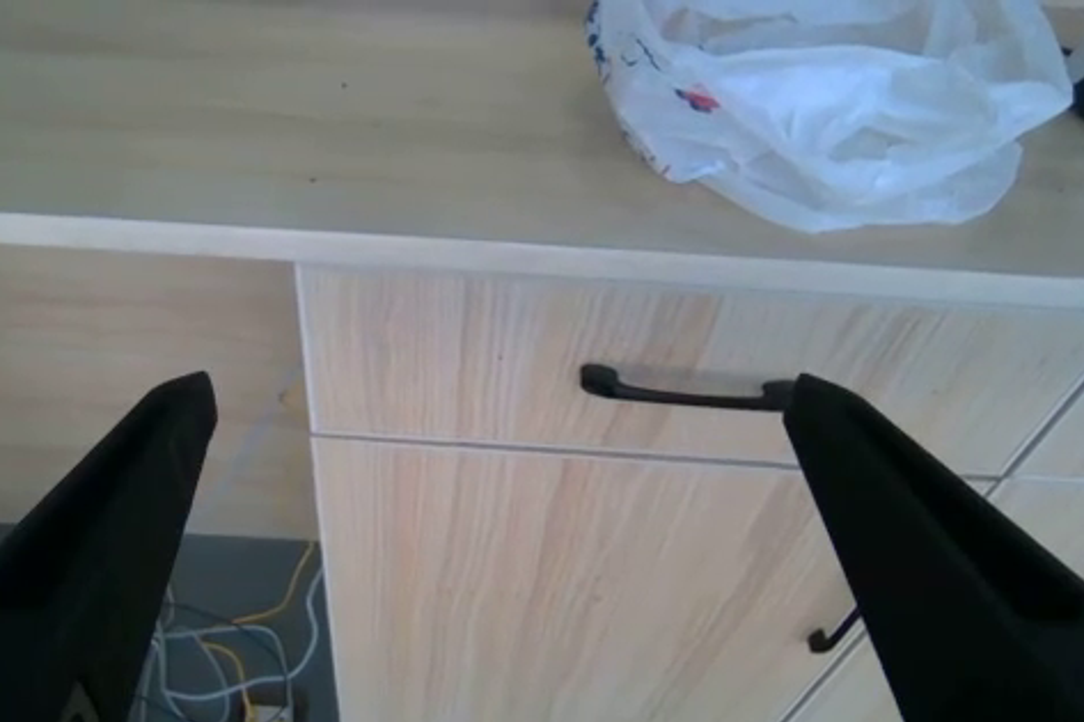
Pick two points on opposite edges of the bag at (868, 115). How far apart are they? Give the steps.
Real size ≈ 20.6 cm
Opposite edges: (617, 115), (1055, 115)
Size in pixels = 1055 - 617 = 438 px
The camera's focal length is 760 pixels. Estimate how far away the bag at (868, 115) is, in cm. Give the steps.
Depth = focal length * real size / size in pixels = 760 * 20.6 / 438 = 35.7 cm
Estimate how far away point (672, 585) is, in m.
0.575
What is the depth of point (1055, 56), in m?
0.395
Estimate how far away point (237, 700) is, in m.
1.134
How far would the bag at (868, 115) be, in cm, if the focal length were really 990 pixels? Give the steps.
Depth = focal length * real size / size in pixels = 990 * 20.6 / 438 = 46.6 cm
